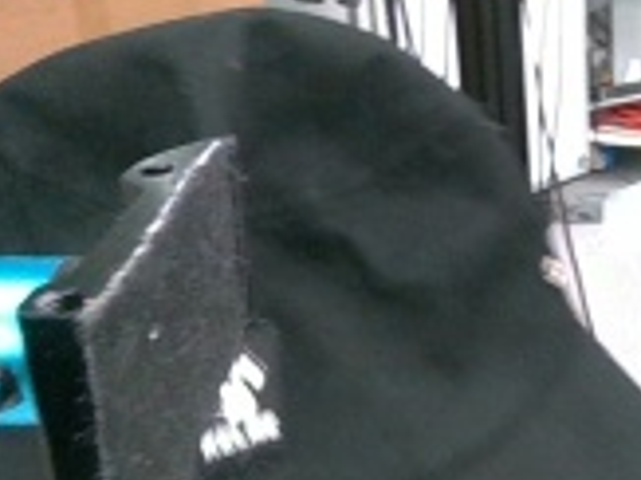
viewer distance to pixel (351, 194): 245mm
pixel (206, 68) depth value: 242mm
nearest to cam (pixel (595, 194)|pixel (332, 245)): pixel (332, 245)
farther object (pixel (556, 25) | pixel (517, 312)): pixel (556, 25)
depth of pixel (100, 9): 1656mm
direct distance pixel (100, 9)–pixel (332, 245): 1540mm
